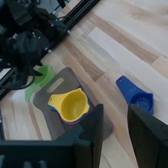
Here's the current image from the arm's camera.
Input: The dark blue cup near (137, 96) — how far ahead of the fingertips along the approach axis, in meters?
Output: Approx. 0.212 meters
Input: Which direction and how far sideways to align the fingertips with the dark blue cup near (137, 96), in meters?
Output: 0.067 meters to the right
